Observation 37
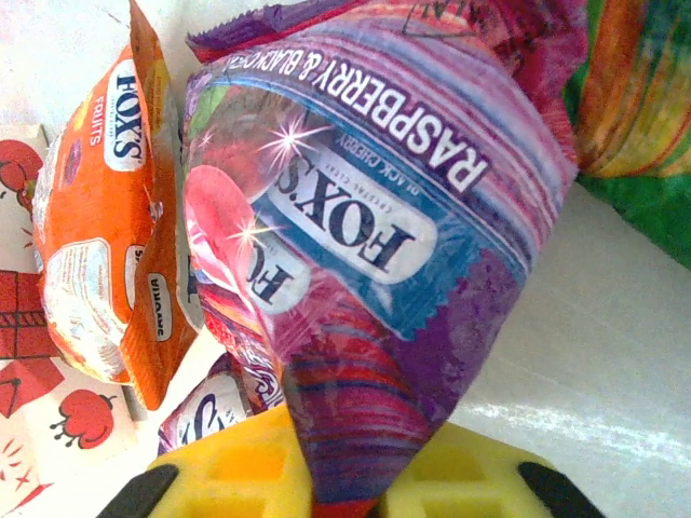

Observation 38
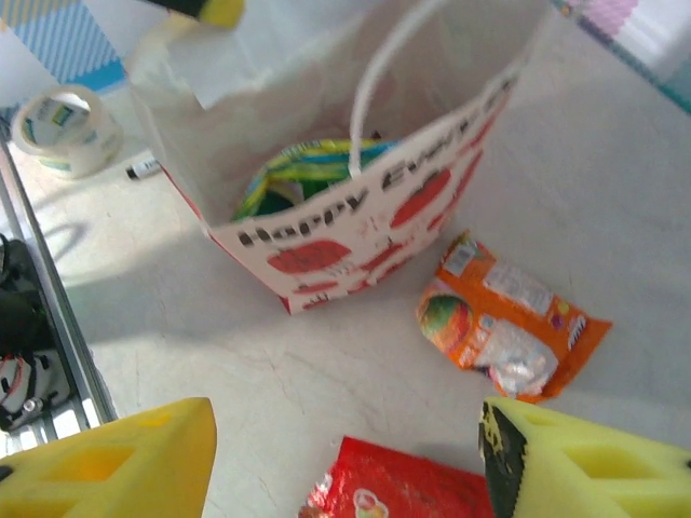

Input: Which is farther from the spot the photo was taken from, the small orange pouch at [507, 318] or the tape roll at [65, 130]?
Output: tape roll
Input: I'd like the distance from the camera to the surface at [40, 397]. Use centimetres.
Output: 39.9
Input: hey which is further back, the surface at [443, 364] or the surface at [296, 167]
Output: surface at [443, 364]
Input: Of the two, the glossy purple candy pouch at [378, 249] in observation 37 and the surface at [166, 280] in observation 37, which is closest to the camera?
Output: glossy purple candy pouch at [378, 249] in observation 37
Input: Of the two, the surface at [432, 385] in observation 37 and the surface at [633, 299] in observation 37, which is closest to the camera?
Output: surface at [432, 385] in observation 37
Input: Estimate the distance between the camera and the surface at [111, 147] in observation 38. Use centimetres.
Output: 50.1
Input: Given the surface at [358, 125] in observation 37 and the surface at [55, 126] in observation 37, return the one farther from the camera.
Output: surface at [55, 126] in observation 37
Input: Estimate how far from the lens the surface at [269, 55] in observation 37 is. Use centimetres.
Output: 7.5
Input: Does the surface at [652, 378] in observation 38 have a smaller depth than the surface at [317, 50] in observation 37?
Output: no
